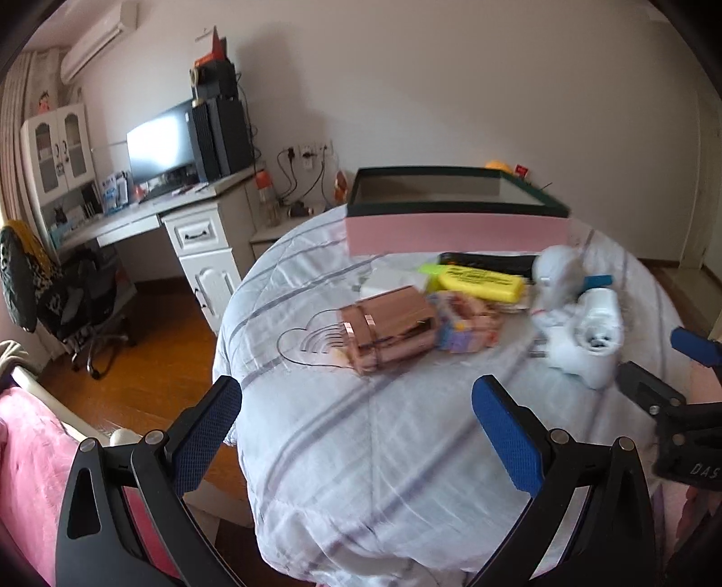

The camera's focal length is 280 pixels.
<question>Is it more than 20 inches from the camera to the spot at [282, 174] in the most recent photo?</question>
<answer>Yes</answer>
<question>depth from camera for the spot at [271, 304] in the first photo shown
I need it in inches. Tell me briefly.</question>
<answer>9.4 inches from the camera.</answer>
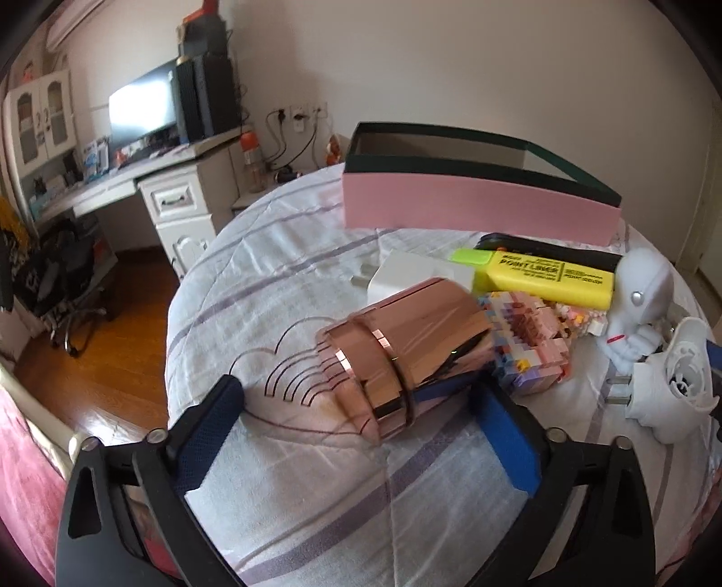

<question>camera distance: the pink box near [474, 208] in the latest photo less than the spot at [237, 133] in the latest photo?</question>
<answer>Yes</answer>
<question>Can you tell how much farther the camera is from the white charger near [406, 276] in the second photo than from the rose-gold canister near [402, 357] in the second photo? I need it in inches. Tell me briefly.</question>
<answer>By about 2.2 inches.</answer>
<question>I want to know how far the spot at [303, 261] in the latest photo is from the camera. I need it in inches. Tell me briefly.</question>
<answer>Looks like 6.9 inches.</answer>
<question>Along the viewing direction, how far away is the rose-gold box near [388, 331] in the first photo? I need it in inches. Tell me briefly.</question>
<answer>That's 6.1 inches.</answer>
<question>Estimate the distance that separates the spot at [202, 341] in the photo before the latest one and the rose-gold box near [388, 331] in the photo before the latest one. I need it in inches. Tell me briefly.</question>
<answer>Around 53.7 inches.</answer>
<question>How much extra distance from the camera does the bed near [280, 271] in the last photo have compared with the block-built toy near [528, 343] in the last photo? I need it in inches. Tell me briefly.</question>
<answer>The bed near [280, 271] in the last photo is farther by 2.8 inches.</answer>
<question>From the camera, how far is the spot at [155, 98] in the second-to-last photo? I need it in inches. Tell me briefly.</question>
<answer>Close to 39.2 inches.</answer>
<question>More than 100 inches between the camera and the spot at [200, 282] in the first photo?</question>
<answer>No</answer>
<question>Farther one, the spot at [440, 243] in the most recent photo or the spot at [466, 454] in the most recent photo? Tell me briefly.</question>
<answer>The spot at [440, 243] in the most recent photo, by depth.</answer>
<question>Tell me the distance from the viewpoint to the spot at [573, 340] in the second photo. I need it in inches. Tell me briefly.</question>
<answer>Its depth is about 4.6 inches.</answer>
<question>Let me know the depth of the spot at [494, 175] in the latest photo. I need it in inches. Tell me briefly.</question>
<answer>About 6.9 inches.</answer>
